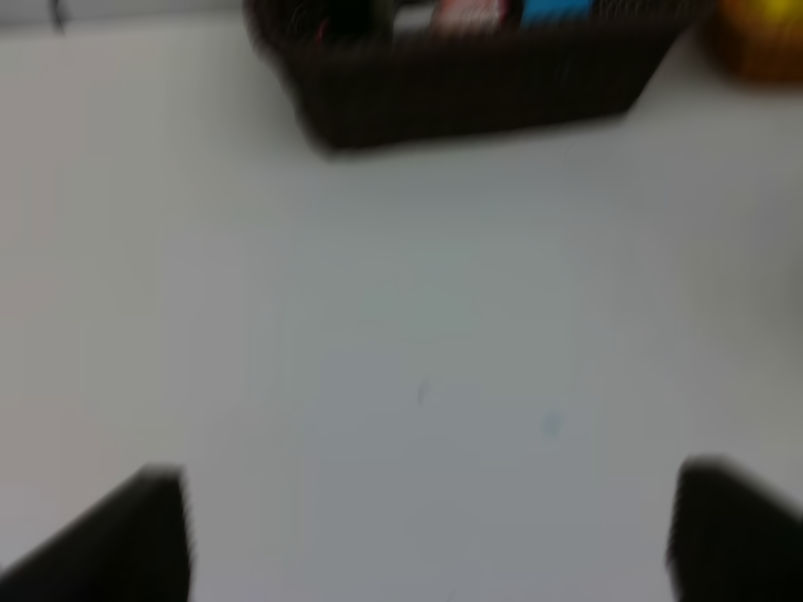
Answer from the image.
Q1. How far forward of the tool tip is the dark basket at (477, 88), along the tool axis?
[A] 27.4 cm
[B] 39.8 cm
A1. B

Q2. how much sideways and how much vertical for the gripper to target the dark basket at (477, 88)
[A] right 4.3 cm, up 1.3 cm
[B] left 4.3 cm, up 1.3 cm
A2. A

